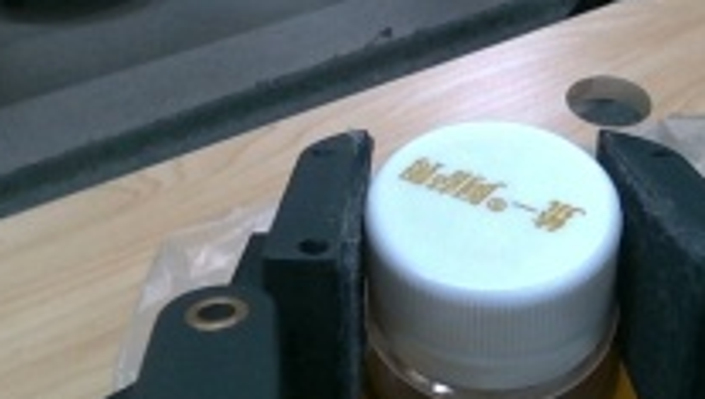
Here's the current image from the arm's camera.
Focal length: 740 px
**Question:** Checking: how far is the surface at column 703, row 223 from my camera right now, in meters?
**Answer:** approximately 0.073 m

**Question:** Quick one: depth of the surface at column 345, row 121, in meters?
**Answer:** approximately 0.435 m

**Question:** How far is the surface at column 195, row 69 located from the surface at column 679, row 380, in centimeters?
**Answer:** approximately 155.3 cm

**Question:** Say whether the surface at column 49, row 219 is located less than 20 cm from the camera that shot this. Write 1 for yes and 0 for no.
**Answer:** 0

